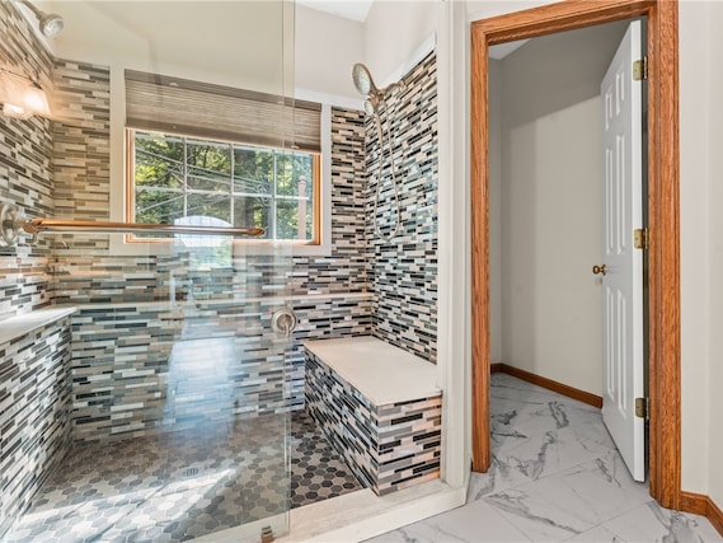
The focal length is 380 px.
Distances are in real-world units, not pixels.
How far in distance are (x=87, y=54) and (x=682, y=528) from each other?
2621mm

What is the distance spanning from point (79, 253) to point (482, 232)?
147 cm

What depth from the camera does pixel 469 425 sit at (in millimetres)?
1558

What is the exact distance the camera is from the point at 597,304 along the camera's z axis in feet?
7.77

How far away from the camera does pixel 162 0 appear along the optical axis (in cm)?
151

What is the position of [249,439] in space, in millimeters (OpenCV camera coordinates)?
(-369, 553, 1259)

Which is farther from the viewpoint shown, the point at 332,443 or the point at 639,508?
the point at 332,443

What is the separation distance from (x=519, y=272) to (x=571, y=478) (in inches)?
63.3

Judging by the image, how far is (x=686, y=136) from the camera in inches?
52.7

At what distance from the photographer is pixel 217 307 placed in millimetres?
1320

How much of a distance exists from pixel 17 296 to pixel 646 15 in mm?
2361

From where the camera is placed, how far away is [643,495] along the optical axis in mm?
1448

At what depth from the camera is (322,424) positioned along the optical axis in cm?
196

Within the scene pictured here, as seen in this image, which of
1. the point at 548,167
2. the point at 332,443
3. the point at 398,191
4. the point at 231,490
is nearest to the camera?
the point at 231,490

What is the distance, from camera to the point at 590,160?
2.37m

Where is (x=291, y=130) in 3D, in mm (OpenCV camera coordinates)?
(-237, -478, 1292)

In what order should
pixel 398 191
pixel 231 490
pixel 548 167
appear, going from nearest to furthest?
pixel 231 490 < pixel 398 191 < pixel 548 167

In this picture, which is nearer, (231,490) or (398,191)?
(231,490)

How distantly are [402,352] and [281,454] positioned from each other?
3.18 feet

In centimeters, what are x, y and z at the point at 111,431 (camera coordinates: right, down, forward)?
(-84, 54, 128)

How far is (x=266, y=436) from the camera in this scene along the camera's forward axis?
4.14ft

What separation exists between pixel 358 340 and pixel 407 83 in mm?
1504

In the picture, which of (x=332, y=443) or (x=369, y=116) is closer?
(x=332, y=443)
